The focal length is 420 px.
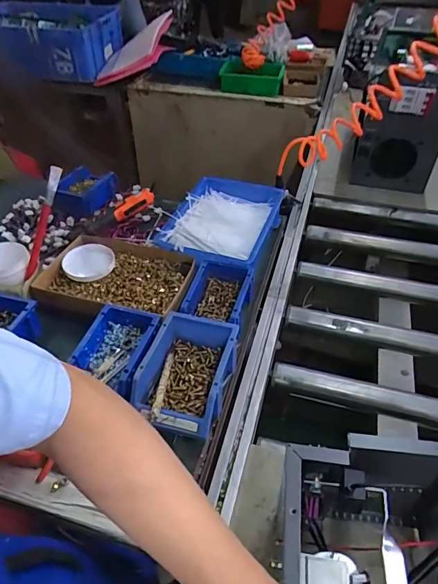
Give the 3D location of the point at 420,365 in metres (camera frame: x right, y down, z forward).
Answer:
(0.424, 0.156, 0.884)

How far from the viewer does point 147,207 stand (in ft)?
3.32

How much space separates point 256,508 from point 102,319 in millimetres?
382

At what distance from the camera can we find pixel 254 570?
11.40 inches

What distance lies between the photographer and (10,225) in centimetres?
98.9

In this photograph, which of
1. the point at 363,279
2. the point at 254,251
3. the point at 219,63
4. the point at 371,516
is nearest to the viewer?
the point at 371,516

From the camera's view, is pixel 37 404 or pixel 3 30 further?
pixel 3 30

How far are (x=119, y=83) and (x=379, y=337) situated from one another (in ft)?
5.05

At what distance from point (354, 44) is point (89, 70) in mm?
1098

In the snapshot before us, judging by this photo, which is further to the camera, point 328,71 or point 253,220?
point 328,71

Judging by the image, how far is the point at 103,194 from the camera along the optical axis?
108.5 centimetres

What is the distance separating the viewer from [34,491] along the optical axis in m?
0.56

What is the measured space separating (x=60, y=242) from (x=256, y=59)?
4.179 ft

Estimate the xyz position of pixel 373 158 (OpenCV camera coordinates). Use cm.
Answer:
(40.2, -34.8, 109.2)

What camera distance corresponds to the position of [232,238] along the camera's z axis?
89.1 centimetres

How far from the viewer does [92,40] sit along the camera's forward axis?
1645 mm

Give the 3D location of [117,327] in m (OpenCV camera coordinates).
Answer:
(-0.173, 0.060, 0.716)

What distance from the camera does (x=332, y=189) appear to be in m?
1.20

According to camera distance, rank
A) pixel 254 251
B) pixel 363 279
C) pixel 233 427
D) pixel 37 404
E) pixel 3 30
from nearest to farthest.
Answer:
1. pixel 37 404
2. pixel 233 427
3. pixel 254 251
4. pixel 363 279
5. pixel 3 30

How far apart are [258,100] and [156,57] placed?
1.507 ft

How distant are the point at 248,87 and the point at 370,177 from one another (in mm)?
715

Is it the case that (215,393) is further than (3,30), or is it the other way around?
(3,30)

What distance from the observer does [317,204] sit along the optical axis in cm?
115.1
